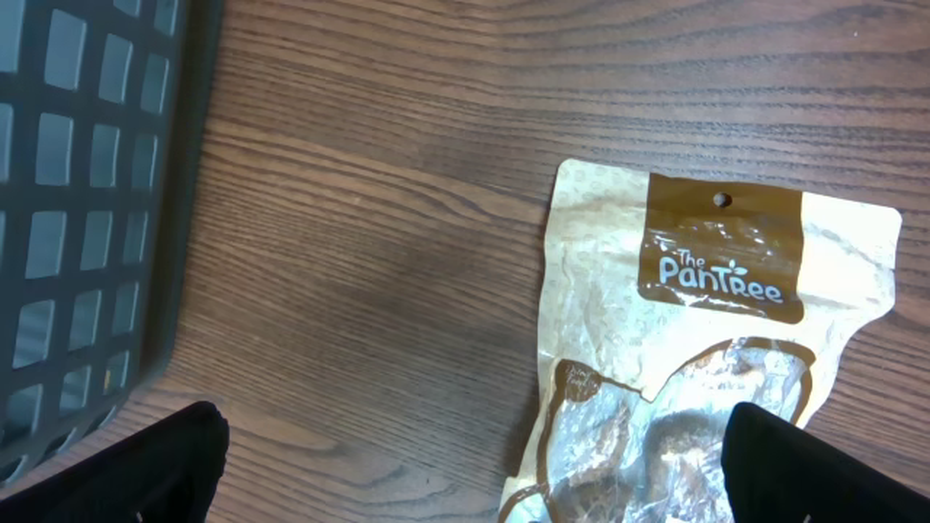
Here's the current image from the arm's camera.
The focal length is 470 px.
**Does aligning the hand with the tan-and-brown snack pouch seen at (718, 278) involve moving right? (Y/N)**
Y

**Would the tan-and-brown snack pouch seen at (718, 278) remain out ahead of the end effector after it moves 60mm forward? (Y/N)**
Y

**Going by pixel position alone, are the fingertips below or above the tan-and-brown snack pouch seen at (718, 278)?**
below

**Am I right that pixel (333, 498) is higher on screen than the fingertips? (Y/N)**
N

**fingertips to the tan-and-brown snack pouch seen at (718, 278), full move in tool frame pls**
112mm to the right, 26mm down, 114mm forward

